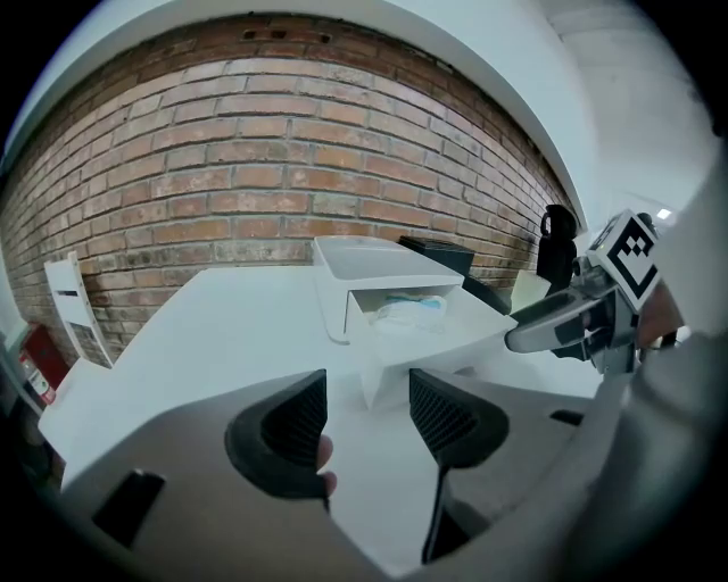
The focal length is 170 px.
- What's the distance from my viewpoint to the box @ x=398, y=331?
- 15.0 centimeters.
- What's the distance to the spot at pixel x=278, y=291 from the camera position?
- 29.2 centimeters.
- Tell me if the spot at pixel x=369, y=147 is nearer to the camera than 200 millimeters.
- No.
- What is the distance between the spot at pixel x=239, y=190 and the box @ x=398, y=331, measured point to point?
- 43.1 centimeters.
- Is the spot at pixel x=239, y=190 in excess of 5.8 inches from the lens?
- Yes.
